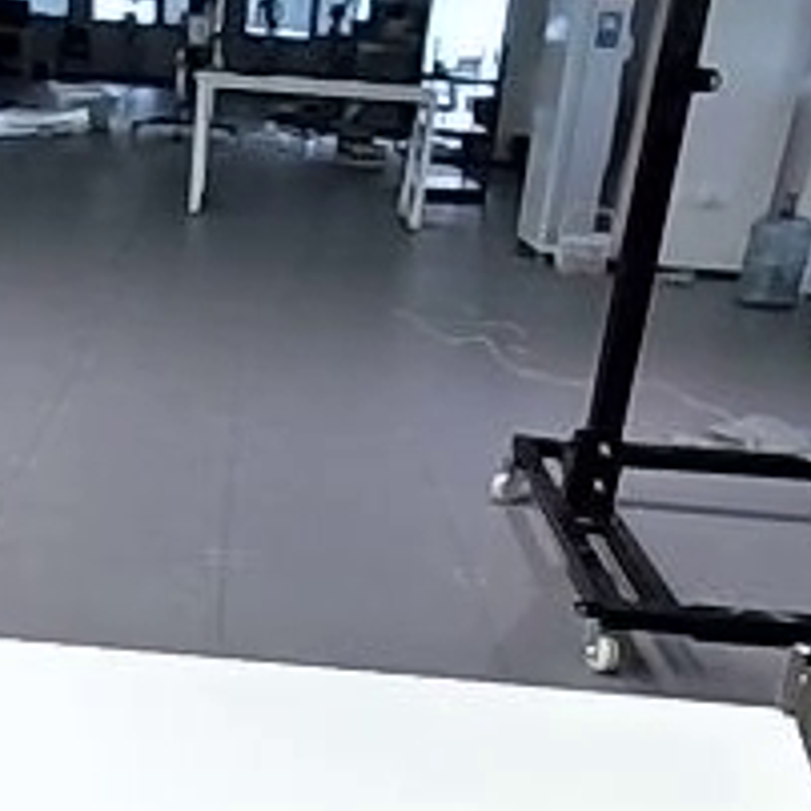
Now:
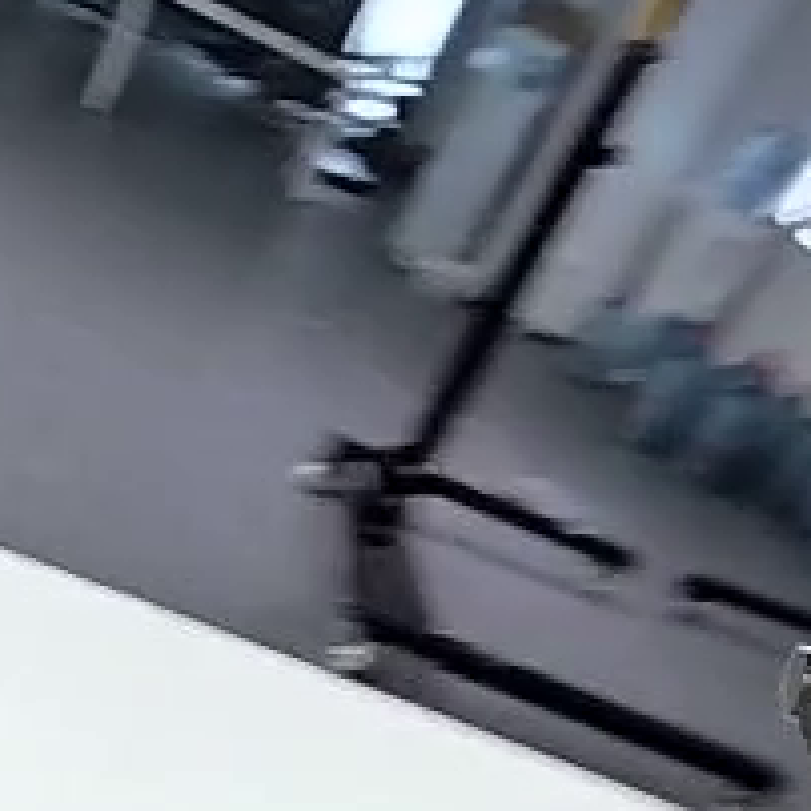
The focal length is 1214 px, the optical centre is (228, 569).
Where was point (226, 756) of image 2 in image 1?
[417, 783]
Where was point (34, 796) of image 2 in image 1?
out of view
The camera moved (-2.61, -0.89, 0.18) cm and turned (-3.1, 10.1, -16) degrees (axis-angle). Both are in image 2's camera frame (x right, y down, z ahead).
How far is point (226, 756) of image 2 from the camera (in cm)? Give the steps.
Match in image 1: (417, 783)
Lens distortion: small
Corrected for the turn = (417, 783) rotated by (3.1, -10.1, 16) degrees = (147, 729)
Parallax in x = 147 - 226 = -79 px
Pixels from centre = 147 - 228 = -81 px
Depth = (focal length * move right - pixels from centre * move ahead) / parallax = (1214 * (-2.61) - (-81) * 0.18) / (-79) = (-3168.54 - (-14.58)) / (-79) = -3153.96 / (-79) = 39.9 cm
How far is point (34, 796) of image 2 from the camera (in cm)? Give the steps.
Match in image 1: out of view, so can't triangulate
Estimated depth: about 34.5 cm
